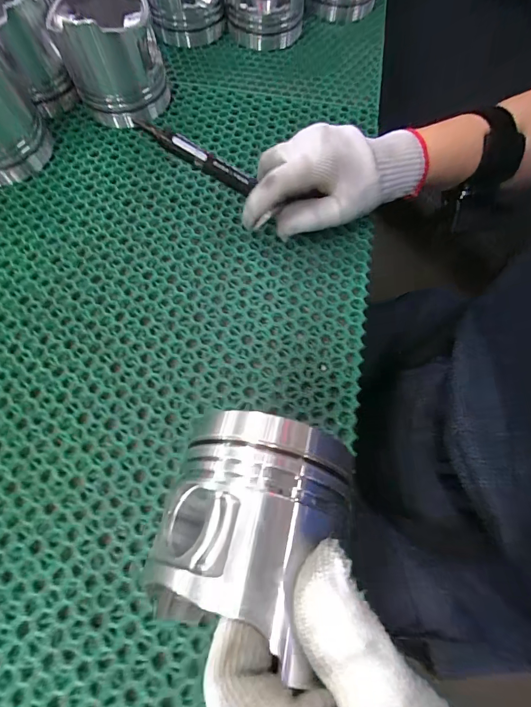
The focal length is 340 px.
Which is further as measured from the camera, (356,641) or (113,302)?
(113,302)

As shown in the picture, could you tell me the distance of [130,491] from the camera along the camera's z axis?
238 mm

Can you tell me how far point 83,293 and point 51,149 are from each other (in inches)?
6.85

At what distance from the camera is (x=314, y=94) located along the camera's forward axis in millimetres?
371

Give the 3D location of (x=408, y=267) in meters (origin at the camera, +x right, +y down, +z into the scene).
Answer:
(0.328, -0.200, 0.783)

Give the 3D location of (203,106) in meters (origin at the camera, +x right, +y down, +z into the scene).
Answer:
(-0.066, -0.265, 0.356)

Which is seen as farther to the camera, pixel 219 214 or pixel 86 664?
pixel 219 214

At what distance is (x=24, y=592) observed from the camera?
0.713 feet

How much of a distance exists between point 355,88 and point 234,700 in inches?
19.87

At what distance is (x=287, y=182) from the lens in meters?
0.25

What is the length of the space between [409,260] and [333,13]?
18.84 inches

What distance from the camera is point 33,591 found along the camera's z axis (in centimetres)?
21.8

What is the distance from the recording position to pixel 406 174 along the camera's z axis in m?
0.28

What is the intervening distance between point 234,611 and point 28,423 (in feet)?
0.69

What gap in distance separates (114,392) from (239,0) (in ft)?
1.40

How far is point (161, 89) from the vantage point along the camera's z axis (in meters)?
0.34

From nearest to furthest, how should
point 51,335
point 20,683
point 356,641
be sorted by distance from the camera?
point 356,641 → point 20,683 → point 51,335

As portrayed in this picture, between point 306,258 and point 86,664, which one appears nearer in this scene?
point 86,664

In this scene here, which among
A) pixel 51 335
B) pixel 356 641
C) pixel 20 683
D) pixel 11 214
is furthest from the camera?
pixel 11 214

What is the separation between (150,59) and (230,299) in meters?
0.24

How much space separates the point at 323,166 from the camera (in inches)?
9.84

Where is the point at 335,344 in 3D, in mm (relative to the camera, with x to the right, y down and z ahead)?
(57, -8, 277)

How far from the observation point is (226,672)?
0.11 m
